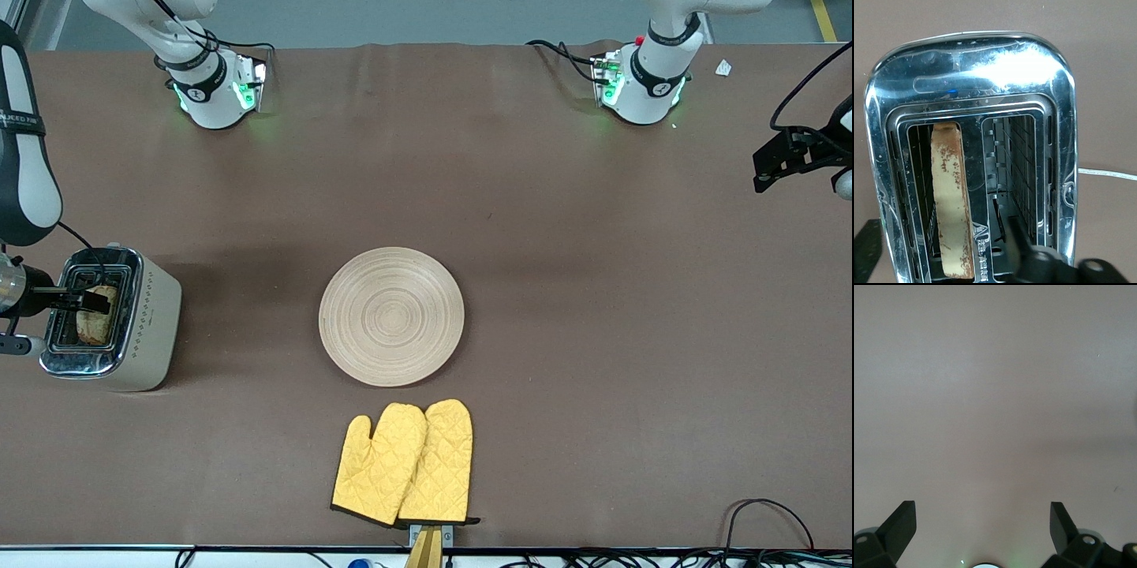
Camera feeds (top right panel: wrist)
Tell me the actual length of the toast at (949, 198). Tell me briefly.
It comes to about 11.3 cm.
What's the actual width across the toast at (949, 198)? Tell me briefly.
roughly 2.2 cm
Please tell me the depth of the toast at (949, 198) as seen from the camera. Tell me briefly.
About 17.0 cm from the camera.
